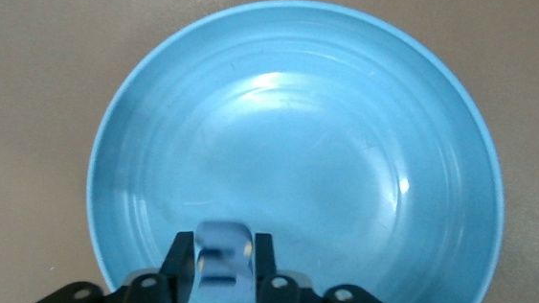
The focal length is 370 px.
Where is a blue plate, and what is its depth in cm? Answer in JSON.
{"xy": [299, 121], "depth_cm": 19.3}
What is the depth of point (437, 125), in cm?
17.6
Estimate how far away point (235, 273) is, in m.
0.159
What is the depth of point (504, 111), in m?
0.186
